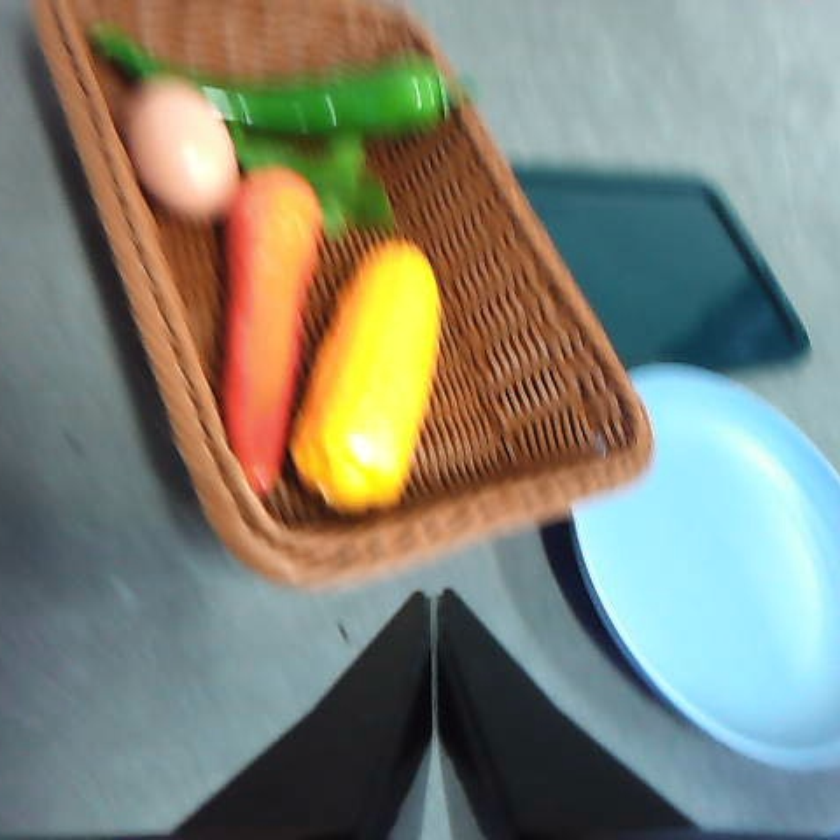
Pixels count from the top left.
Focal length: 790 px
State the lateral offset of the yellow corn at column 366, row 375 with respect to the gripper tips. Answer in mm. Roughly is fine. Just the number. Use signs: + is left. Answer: 27
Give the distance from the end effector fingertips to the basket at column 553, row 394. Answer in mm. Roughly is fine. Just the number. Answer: 254
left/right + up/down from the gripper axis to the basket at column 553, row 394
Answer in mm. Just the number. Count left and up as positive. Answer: (-54, -46)
